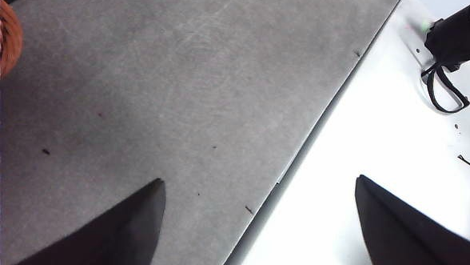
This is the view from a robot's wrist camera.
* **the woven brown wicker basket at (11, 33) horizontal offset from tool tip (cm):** 14.3 to the left
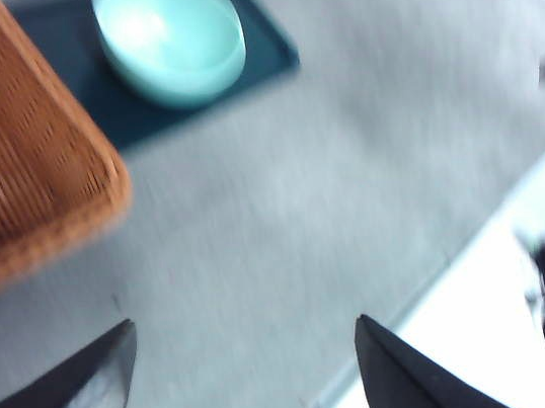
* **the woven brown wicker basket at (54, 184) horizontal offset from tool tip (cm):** 13.6 to the left
